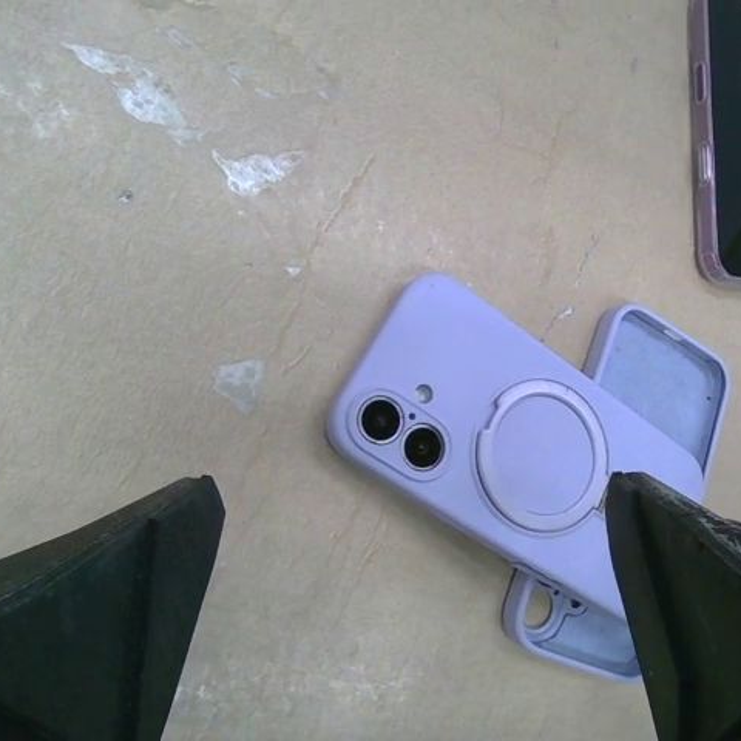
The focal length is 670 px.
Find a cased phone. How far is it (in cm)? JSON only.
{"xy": [470, 417], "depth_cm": 23.5}
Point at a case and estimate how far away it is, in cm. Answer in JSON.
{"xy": [650, 366], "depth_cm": 29.9}
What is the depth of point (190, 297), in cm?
20.8
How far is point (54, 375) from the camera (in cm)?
18.9
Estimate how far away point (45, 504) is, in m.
0.19
